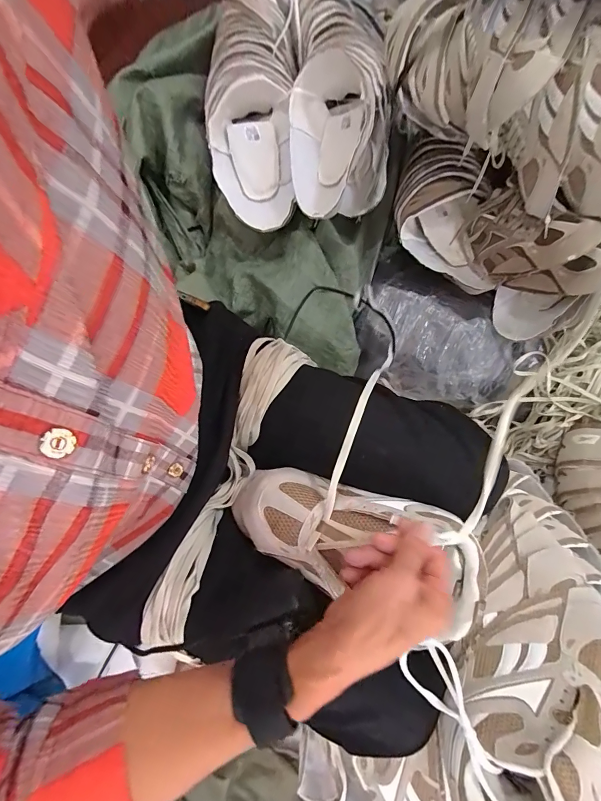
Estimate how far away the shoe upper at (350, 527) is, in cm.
35.2
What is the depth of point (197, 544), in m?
0.358
